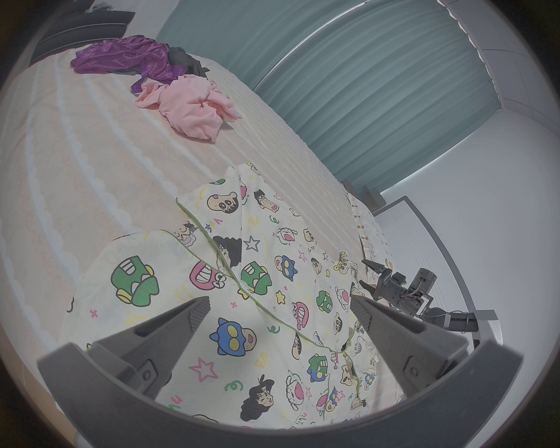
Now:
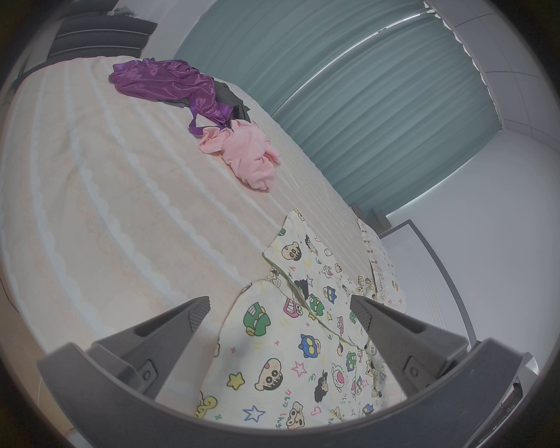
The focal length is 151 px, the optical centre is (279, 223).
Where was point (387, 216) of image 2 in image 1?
[381, 193]
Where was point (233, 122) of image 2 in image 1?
[179, 77]
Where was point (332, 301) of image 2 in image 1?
[289, 277]
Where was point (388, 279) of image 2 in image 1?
[380, 257]
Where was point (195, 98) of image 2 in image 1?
[146, 64]
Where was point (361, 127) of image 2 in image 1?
[350, 97]
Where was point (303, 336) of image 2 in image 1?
[222, 321]
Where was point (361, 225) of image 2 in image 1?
[352, 199]
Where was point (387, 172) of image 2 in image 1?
[380, 145]
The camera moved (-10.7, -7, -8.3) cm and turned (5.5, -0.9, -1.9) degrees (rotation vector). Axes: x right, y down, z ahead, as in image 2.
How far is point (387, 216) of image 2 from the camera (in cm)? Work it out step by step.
Same point in image 1: (381, 193)
Lens distortion: too large to triangulate
Estimated depth ≈ 153.9 cm
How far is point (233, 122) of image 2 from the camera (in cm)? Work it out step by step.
Same point in image 1: (179, 77)
Lens distortion: too large to triangulate
Estimated depth ≈ 35.5 cm
